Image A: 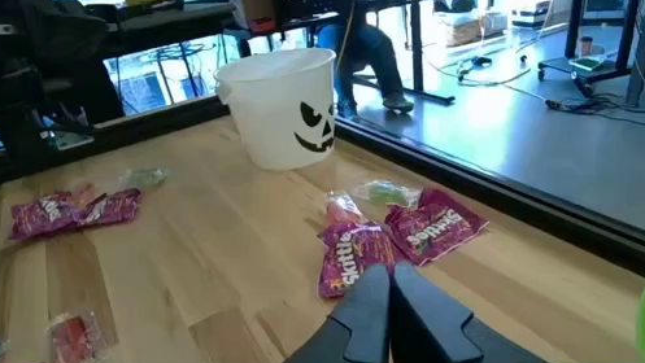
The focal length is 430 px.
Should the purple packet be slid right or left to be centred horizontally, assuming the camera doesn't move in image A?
Left

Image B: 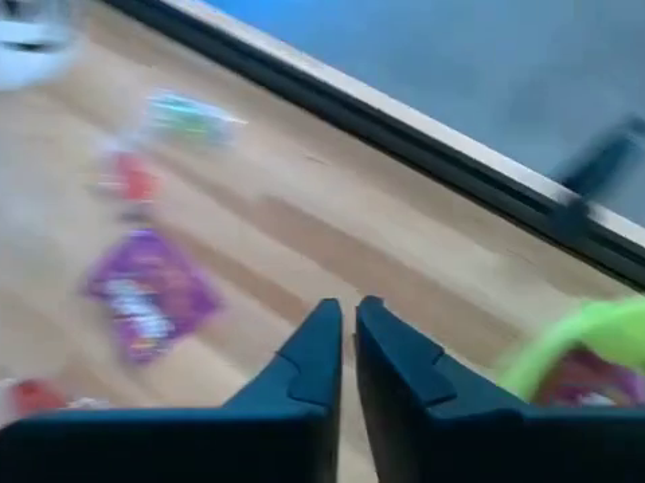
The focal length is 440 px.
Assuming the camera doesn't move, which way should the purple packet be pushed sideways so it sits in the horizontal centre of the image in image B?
Right

